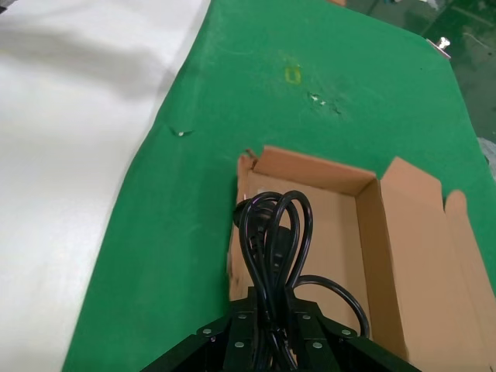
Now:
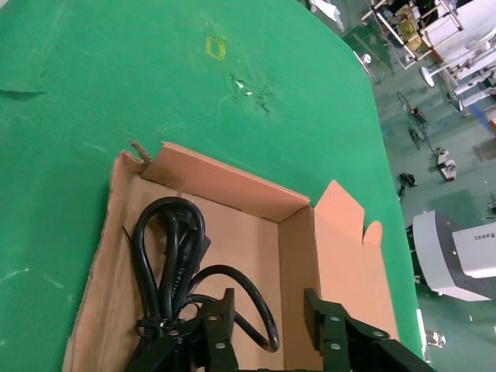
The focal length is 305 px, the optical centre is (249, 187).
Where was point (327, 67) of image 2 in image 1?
[397, 63]
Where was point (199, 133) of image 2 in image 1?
[287, 139]
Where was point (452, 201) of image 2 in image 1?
out of view
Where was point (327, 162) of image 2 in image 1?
[401, 145]
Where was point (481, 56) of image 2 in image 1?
out of view
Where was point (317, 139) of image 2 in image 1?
[389, 128]
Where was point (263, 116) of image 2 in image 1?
[337, 118]
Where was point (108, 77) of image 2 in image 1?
[225, 113]
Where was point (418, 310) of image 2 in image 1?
out of view
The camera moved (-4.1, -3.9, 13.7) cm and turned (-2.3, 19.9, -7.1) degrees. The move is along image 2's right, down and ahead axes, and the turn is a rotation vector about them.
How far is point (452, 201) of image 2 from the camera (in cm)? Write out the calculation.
Match in image 1: out of view, so can't triangulate
Estimated depth ≈ 331.1 cm
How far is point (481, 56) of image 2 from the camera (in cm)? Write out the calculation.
Match in image 1: out of view, so can't triangulate
Estimated depth ≈ 473.8 cm
